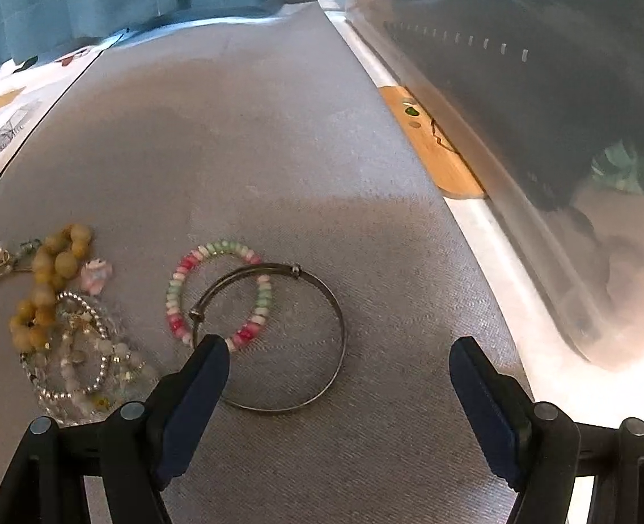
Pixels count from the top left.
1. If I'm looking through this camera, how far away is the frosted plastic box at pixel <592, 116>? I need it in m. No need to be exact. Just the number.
0.10
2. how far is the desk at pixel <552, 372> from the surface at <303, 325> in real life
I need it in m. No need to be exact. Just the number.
0.12
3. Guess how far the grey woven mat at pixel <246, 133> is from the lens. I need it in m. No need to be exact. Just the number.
0.22
